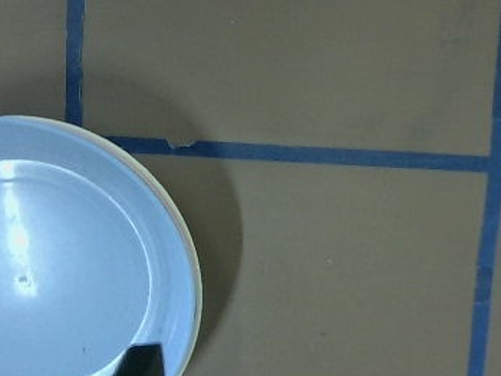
Which way is the blue plate @ [22, 251], left or right of the gripper jaws?
left
Range to the blue plate @ [22, 251]? Give it in mm.
~392 mm
